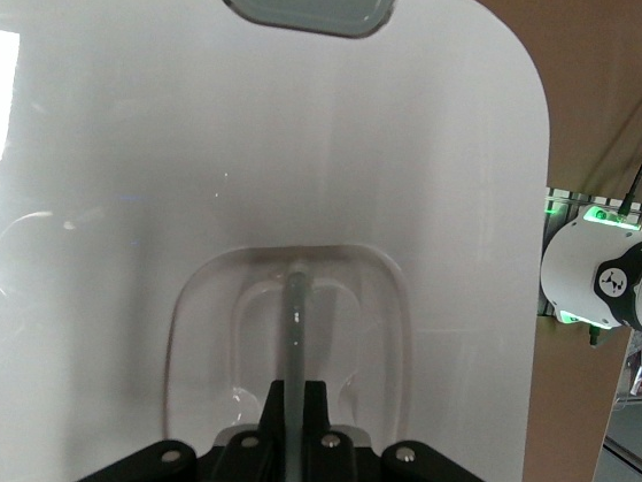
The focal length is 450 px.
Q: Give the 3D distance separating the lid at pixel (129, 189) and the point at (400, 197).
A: Around 11.1 cm
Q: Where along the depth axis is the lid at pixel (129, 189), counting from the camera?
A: Around 16.7 cm
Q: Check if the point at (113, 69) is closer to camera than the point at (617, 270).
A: Yes
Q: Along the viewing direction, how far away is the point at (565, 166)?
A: Around 64.4 cm
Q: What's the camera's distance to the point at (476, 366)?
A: Around 20.8 cm
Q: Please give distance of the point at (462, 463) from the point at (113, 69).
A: Around 22.4 cm
